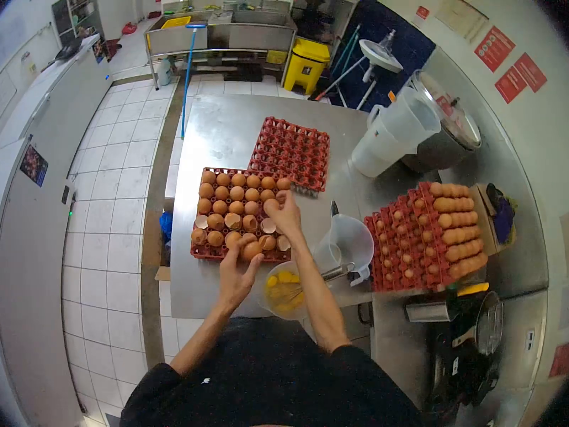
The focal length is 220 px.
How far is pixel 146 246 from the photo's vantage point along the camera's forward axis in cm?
132.9

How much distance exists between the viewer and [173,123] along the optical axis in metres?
1.64

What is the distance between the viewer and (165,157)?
5.034 feet

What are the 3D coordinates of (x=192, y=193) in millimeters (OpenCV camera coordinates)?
(-303, -65, 682)

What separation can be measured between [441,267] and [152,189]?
1768 millimetres

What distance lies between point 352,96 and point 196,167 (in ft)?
6.37

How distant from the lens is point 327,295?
432 mm

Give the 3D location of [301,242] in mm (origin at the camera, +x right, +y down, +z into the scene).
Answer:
(37, 64, 476)

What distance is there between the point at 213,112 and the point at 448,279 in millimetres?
1024

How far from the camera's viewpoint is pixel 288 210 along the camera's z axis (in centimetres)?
52.0

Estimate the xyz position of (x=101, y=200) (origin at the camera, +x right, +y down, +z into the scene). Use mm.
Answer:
(-1451, -102, 1295)

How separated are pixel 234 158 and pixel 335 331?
64.0 centimetres

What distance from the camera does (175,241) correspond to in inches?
24.87

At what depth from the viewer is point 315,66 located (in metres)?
1.84

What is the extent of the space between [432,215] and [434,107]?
50.7 cm

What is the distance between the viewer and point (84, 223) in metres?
1.17

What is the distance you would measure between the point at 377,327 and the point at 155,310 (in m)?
1.33

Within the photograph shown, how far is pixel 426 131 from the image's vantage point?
624 millimetres
